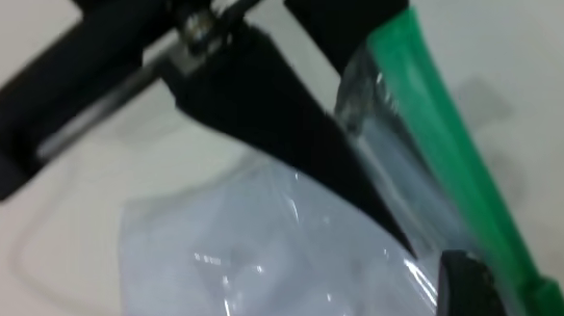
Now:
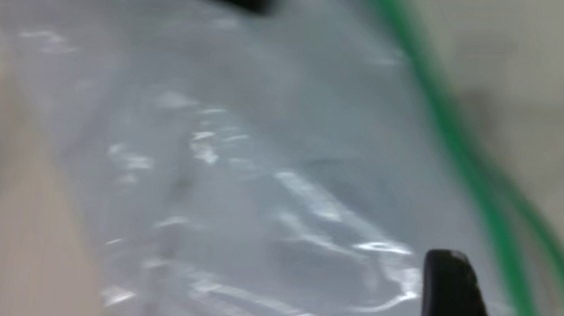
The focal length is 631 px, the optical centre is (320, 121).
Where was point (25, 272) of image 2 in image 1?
out of view
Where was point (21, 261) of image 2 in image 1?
out of view
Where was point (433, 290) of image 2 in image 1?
on the gripper
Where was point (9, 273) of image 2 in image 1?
out of view
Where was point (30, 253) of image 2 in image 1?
out of view
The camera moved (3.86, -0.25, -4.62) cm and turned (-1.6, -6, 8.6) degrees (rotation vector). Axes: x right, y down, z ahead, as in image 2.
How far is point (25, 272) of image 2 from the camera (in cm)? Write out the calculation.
Same point in image 1: out of view, so can't triangulate
Estimated depth: about 38.3 cm
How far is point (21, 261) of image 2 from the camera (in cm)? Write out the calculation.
Same point in image 1: out of view, so can't triangulate
Estimated depth: about 38.8 cm
